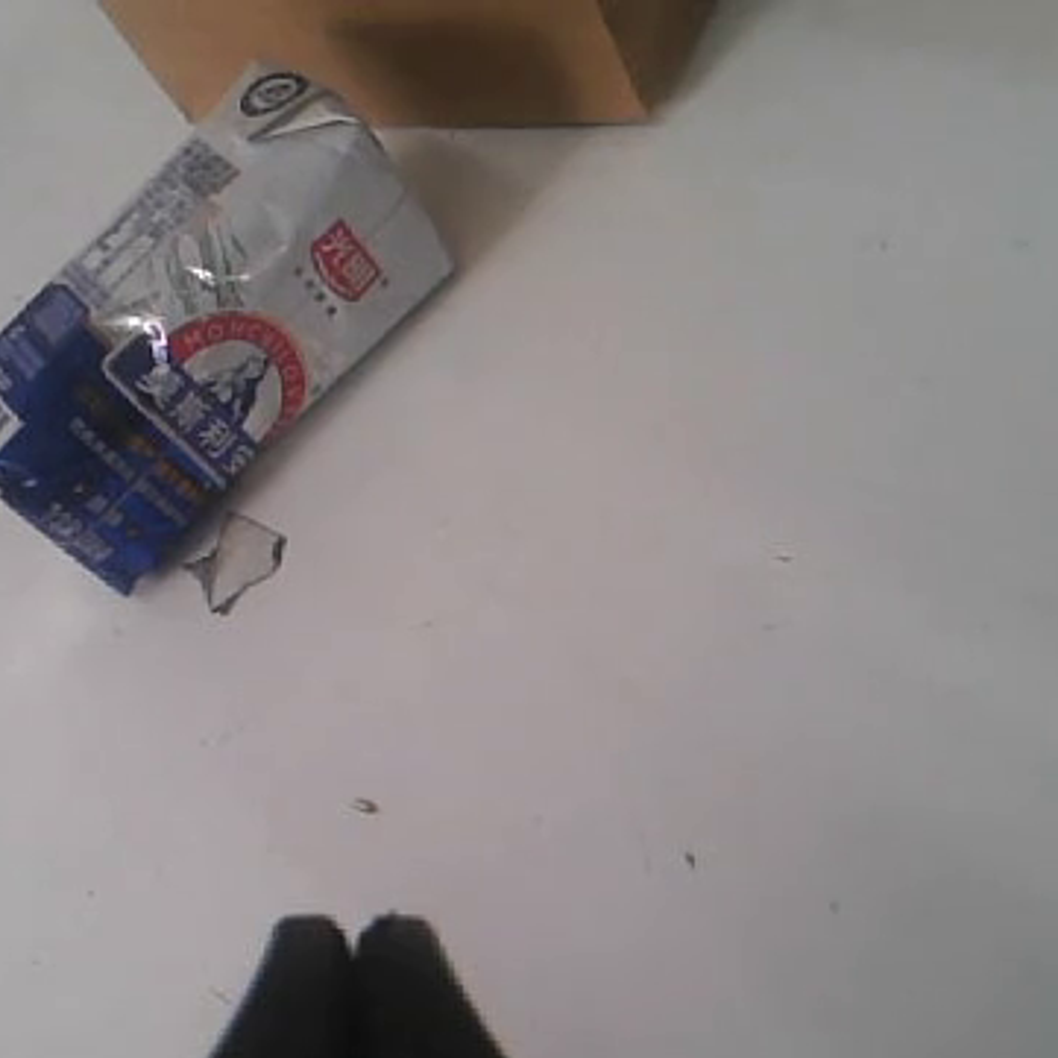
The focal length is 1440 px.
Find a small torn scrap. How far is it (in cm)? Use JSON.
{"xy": [250, 555], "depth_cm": 28.7}
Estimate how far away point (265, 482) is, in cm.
29.6
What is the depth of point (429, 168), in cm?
31.9
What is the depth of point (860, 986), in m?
0.187
